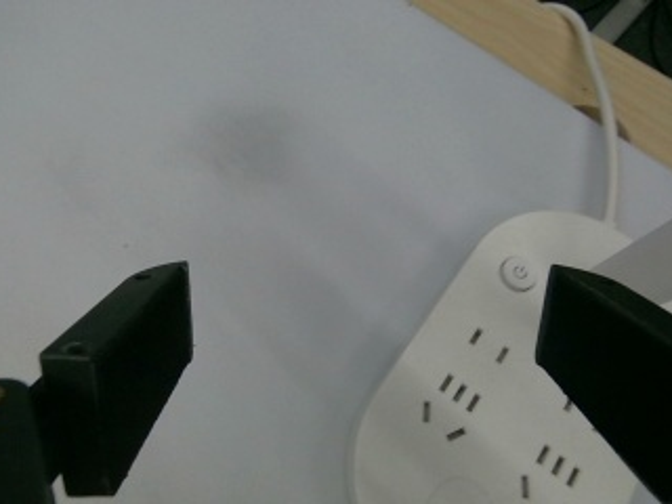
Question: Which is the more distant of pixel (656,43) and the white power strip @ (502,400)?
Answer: Pixel (656,43)

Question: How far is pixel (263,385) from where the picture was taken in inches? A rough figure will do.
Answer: 8 in

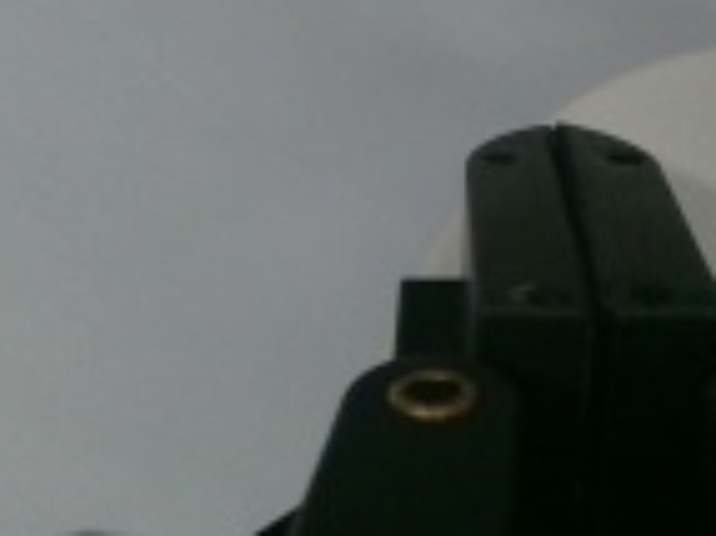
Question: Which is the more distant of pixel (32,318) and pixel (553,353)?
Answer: Pixel (32,318)

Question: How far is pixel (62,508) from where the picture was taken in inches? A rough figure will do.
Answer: 5 in

